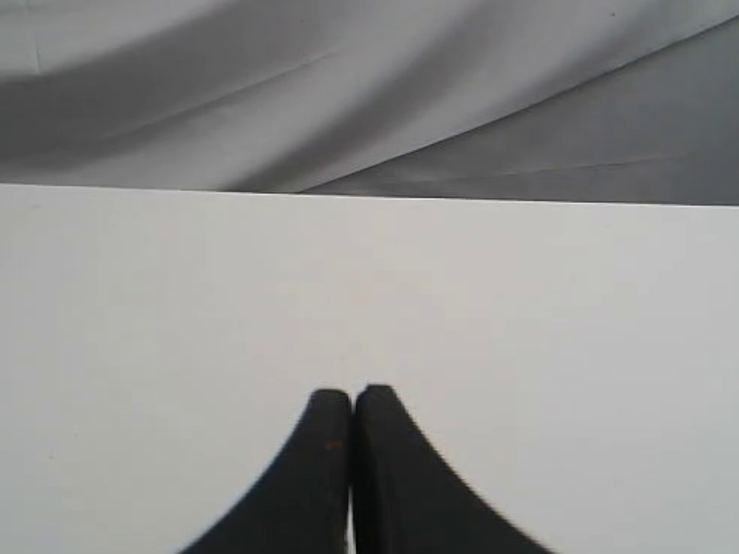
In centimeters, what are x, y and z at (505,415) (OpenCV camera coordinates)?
(7.8, 7.9, 42.9)

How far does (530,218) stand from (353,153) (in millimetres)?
584

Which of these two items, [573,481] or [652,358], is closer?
[573,481]

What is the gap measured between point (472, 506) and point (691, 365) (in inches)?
16.82

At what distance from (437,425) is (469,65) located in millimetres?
801

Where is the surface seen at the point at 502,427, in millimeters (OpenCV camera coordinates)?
(75, 85, 420)

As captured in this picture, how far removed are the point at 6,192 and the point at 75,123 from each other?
46.7 centimetres

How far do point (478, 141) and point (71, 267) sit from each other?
74.4 centimetres

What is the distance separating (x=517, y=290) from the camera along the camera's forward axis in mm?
549

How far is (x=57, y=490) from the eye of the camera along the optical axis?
38.9 cm

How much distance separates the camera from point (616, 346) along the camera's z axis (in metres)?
0.48

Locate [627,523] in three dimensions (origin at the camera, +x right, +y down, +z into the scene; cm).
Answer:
(12.2, 11.7, 35.9)

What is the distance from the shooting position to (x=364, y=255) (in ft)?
1.99

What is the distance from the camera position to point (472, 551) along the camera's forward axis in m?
0.07

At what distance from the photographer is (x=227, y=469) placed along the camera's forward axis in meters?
0.40

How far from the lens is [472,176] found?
47.71 inches

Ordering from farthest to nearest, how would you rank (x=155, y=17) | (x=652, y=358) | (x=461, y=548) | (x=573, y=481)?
(x=155, y=17) > (x=652, y=358) > (x=573, y=481) > (x=461, y=548)

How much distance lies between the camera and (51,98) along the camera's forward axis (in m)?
1.14

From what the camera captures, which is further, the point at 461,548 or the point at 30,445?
the point at 30,445

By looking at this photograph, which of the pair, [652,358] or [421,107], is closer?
[652,358]

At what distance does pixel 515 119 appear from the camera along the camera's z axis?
115.8 centimetres

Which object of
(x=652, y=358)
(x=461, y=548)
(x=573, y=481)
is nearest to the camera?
(x=461, y=548)

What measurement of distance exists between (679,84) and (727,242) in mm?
608
